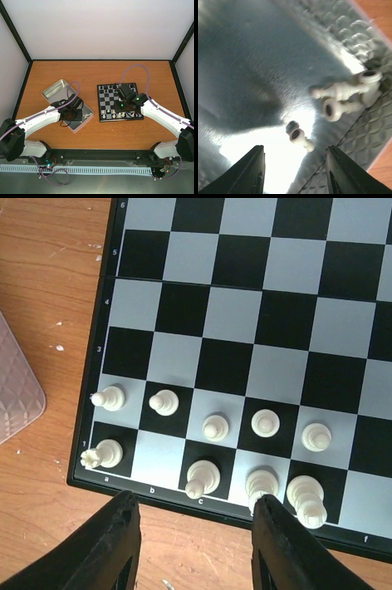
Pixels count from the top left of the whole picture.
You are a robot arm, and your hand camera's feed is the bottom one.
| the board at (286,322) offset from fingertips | 0.051 m to the right, 0.023 m up and 0.119 m forward. |
